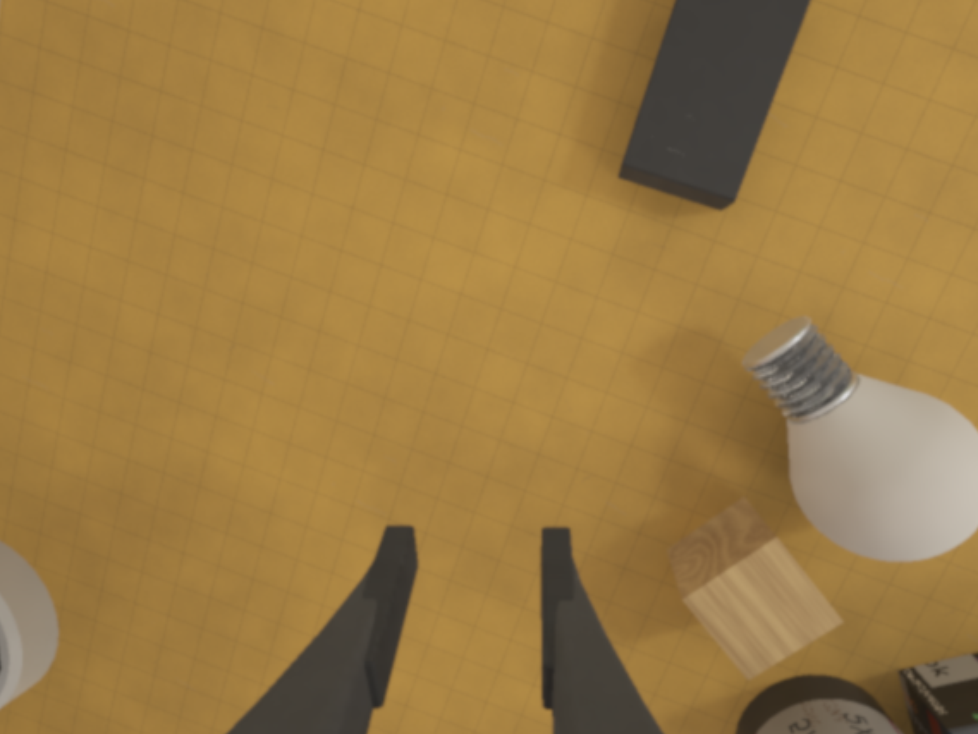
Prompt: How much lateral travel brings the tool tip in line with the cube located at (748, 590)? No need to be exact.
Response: Best guess: 3 inches to the right.

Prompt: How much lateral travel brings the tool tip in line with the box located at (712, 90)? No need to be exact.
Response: Best guess: 3 inches to the right.

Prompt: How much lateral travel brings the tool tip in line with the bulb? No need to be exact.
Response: Best guess: 4 inches to the right.

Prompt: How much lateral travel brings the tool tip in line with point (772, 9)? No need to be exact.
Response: Best guess: 3 inches to the right.

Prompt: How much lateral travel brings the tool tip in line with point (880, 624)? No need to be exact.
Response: Best guess: 6 inches to the right.

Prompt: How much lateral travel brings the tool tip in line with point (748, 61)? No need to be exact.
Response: Best guess: 3 inches to the right.

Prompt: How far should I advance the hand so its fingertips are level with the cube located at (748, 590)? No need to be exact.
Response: About 2 inches along the axis.

